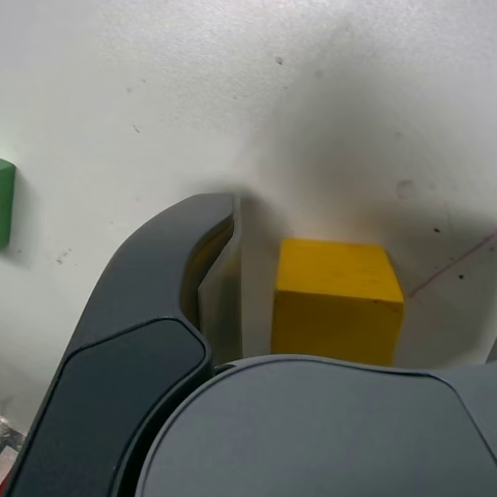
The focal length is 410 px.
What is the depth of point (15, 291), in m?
0.203
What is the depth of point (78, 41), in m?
0.143
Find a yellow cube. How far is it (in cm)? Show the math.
Pixel: (338, 297)
Opposite edges: (275, 293), (403, 308)
Size in the image = √((403 - 275)² + (308 - 293)²) = 129 px
True size ≈ 3.8 cm
Distance = focal length × true size / size in the image = 410 × 3.8 / 129 = 12.1 cm
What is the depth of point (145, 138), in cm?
15.4
